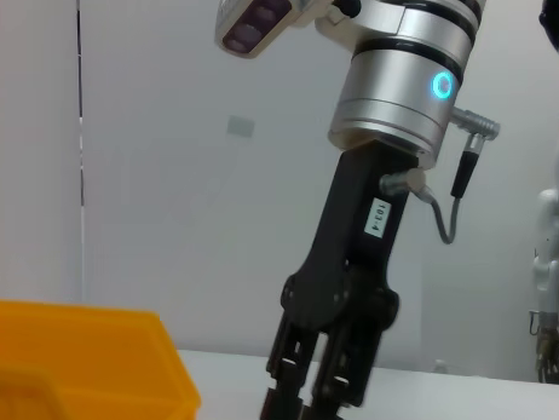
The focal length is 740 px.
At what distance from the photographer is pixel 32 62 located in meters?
0.790

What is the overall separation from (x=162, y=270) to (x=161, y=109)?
0.191m

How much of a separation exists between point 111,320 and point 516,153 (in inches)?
89.14

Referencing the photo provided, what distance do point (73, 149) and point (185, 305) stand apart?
232mm

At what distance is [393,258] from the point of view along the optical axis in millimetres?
824

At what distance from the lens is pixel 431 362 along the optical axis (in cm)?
273.7

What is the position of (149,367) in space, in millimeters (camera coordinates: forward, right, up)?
(517, -92, -112)

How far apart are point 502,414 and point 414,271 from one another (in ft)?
0.622

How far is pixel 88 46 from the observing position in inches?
34.49

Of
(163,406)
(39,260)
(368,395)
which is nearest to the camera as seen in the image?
(163,406)

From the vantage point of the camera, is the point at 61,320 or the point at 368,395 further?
the point at 368,395

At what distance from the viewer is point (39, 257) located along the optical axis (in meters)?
0.806

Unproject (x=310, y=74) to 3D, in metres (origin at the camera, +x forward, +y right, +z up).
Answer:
(0.826, 0.034, 0.150)

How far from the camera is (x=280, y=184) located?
840 millimetres

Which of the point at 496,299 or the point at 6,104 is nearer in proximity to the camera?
the point at 6,104

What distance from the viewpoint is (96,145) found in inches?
34.75

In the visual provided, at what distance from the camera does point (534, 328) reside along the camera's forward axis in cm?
251.4

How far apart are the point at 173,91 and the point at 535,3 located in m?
1.968

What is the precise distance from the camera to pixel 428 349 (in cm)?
271.3

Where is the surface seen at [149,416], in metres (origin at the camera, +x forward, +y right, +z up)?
(0.515, -0.092, -0.147)

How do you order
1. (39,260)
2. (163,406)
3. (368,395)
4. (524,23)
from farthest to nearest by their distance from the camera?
1. (524,23)
2. (39,260)
3. (368,395)
4. (163,406)

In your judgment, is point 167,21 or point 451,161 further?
point 451,161

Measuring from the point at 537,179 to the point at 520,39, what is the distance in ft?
1.541
